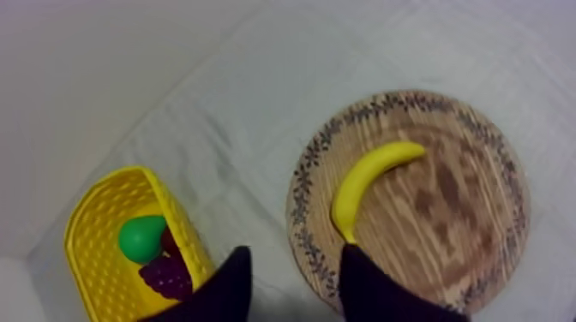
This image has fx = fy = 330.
Between point (165, 256) and point (165, 111), the one more in the foreground is point (165, 256).
In this image, the depth of point (283, 80) is roughly 21 inches.
The range from the camera to point (143, 62) is 18 inches.
